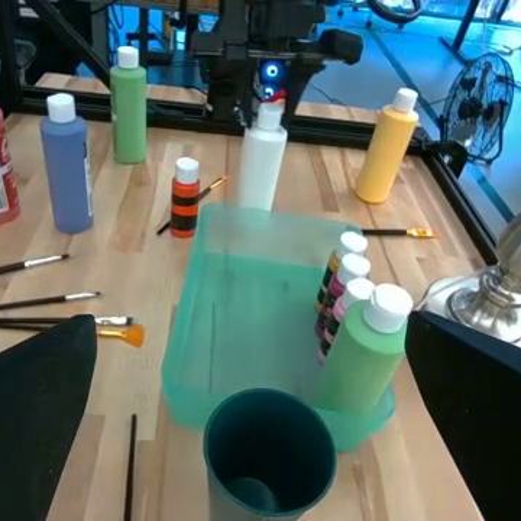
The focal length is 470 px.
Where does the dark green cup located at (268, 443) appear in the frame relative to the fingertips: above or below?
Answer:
below
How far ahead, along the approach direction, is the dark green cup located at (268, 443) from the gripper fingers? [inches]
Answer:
approximately 7.0 in
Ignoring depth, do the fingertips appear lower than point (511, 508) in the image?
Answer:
no
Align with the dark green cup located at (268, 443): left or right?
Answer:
right
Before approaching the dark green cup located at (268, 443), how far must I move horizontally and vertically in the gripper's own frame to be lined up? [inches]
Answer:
1.0 in right, then 7.6 in down
